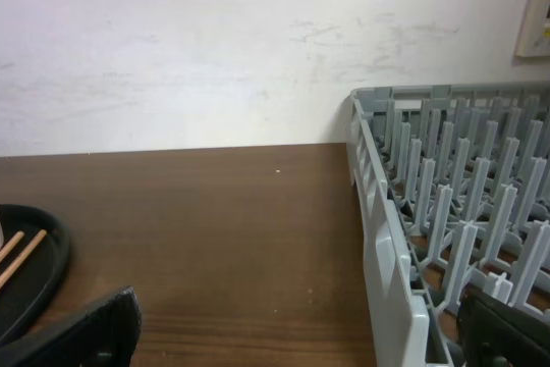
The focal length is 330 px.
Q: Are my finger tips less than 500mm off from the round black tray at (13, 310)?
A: Yes.
